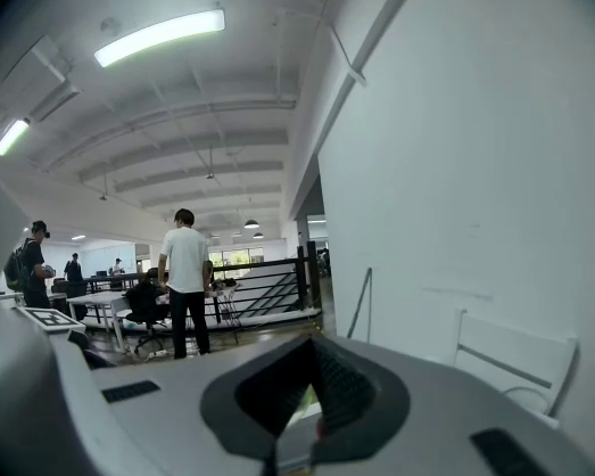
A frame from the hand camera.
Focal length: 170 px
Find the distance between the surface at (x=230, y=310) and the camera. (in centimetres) Around 258 centimetres
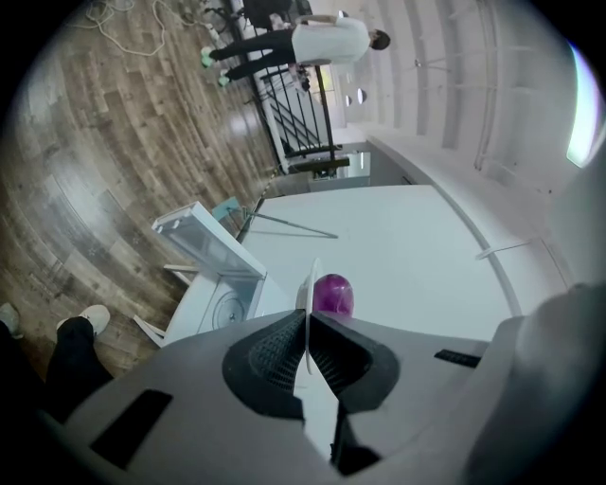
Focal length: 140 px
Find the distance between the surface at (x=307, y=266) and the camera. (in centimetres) Around 92 centimetres
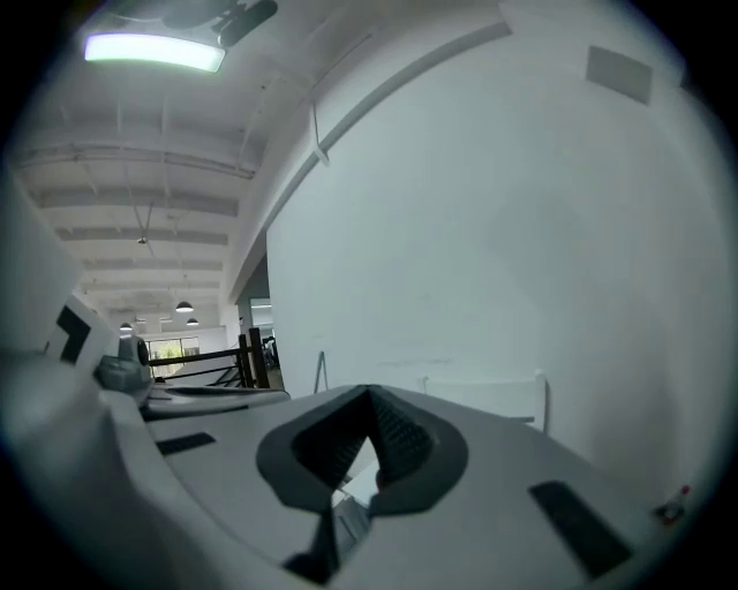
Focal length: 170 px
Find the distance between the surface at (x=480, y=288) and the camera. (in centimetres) Around 42 centimetres
